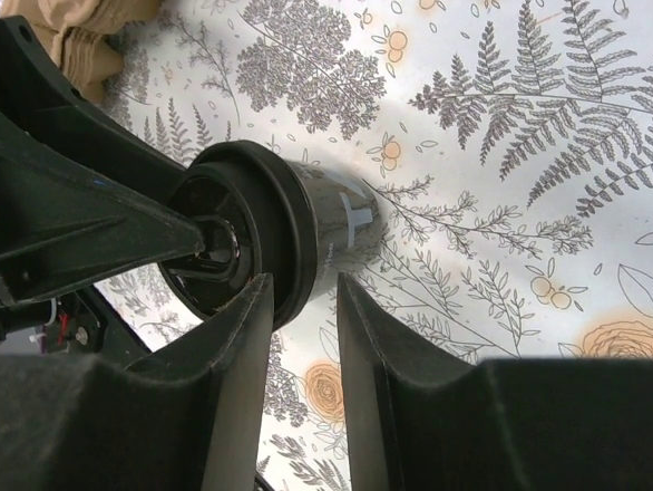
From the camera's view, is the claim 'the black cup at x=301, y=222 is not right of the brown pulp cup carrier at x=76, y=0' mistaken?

yes

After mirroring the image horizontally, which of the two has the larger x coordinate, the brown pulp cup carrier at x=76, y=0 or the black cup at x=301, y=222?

the brown pulp cup carrier

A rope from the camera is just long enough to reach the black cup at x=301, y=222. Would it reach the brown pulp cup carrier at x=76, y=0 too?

no

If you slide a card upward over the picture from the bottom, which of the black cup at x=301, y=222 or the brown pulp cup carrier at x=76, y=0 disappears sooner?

the black cup

